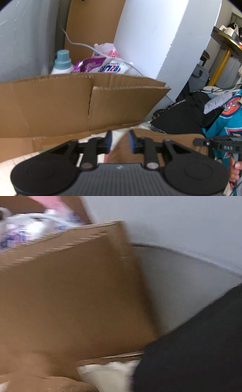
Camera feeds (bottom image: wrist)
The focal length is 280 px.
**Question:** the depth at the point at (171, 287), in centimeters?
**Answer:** Approximately 38.4 centimeters

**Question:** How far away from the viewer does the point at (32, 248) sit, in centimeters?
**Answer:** Approximately 31.8 centimeters

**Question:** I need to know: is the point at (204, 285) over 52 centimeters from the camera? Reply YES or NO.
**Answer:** NO

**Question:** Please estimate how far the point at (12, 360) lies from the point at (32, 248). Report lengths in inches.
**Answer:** Approximately 9.6 inches

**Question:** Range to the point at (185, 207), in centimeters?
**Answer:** Approximately 33.1 centimeters

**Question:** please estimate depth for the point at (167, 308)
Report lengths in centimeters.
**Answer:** Approximately 40.3 centimeters

